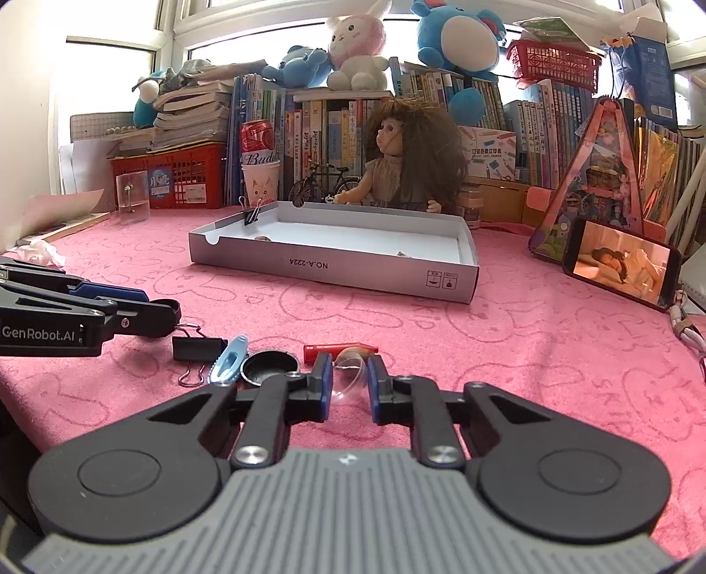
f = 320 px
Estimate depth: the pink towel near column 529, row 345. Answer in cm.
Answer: 21.9 cm
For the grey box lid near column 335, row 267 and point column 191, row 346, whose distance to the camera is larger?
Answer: the grey box lid near column 335, row 267
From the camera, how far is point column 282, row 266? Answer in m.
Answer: 0.316 m
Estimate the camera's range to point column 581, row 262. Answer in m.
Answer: 0.349 m
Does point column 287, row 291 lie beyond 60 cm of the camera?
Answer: no
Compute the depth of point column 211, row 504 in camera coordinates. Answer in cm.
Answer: 4.2 cm
